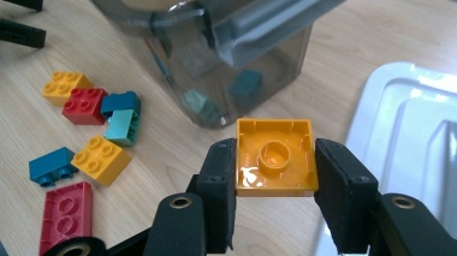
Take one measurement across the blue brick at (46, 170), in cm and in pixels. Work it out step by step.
Physical span ≈ 3.3 cm
Opposite edges: (31, 177), (69, 161)
Apparent span = sqrt((69 - 31)^2 + (177 - 161)^2) = 41 px
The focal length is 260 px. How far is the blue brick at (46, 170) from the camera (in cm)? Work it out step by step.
Distance from the camera = focal length * physical span / apparent span = 260 * 3.3 / 41 = 20.9 cm
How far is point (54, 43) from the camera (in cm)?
32.3
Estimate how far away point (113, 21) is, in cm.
12.2
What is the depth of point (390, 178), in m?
0.203
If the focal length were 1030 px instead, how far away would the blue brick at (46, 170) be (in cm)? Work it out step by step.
Distance from the camera = focal length * physical span / apparent span = 1030 * 3.3 / 41 = 82.9 cm
